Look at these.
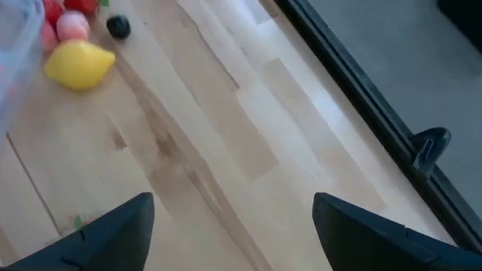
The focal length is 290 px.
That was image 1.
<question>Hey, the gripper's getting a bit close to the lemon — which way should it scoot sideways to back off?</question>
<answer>right</answer>
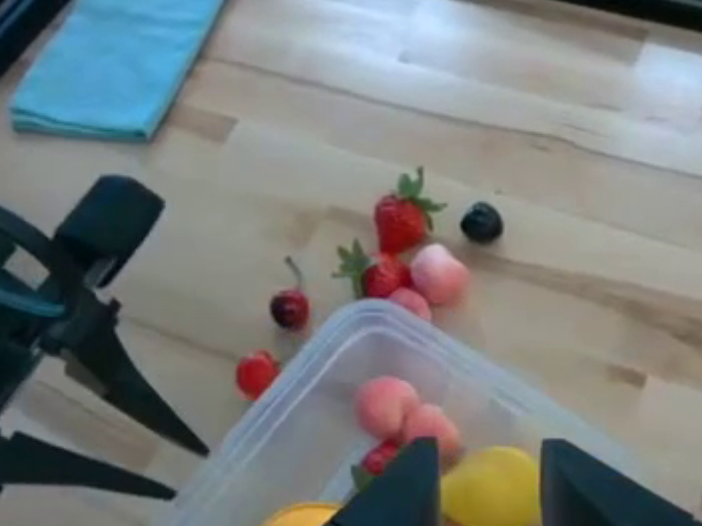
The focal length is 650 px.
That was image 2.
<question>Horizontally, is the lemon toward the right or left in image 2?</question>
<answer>right</answer>
